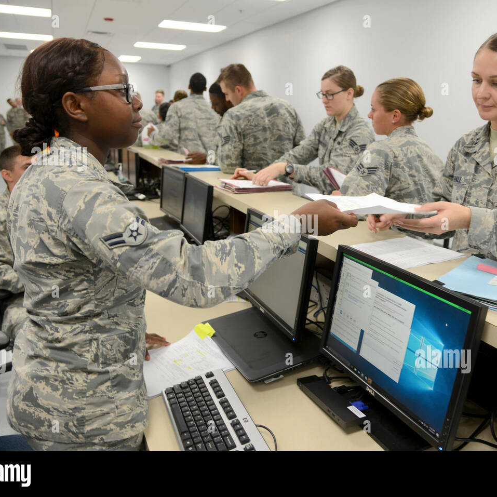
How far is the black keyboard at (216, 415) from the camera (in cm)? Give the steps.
Edge pixels: (164, 391), (270, 449)
True span ~ 28.1 cm
Span in pixels = sqrt((270 - 164)**2 + (449 - 391)**2) = 121 px
Focal length ~ 430 px
Distance = focal length * true span / span in pixels = 430 * 28.1 / 121 = 99.9 cm
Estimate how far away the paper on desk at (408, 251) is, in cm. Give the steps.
Edge pixels: (352, 245), (463, 257)
True span ~ 28.4 cm
Span in pixels = sqrt((463 - 352)**2 + (257 - 245)**2) = 112 px
Distance = focal length * true span / span in pixels = 430 * 28.4 / 112 = 109.0 cm
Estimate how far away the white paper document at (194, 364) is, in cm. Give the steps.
Edge pixels: (147, 395), (233, 365)
True span ~ 26.6 cm
Span in pixels = sqrt((233 - 147)**2 + (395 - 365)**2) = 91 px
Distance = focal length * true span / span in pixels = 430 * 26.6 / 91 = 125.7 cm
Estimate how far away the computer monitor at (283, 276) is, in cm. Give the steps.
Edge pixels: (249, 209), (293, 339)
True span ~ 40.3 cm
Span in pixels = sqrt((293 - 249)**2 + (339 - 209)**2) = 137 px
Distance = focal length * true span / span in pixels = 430 * 40.3 / 137 = 126.5 cm
